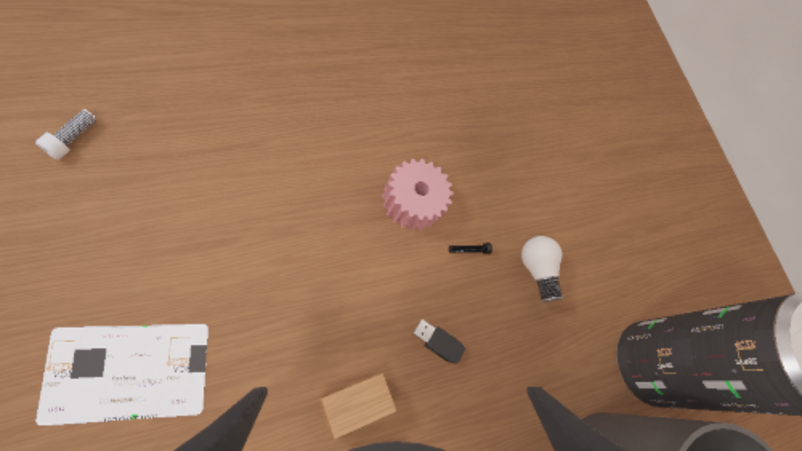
* **the block at column 356, row 405 lateral offset from jaws:** 23mm left
* **up/down move to align with the gear (tool frame):** 61mm up
* **shift to point the gripper at the bolt at column 469, row 249:** 56mm right, 25mm up
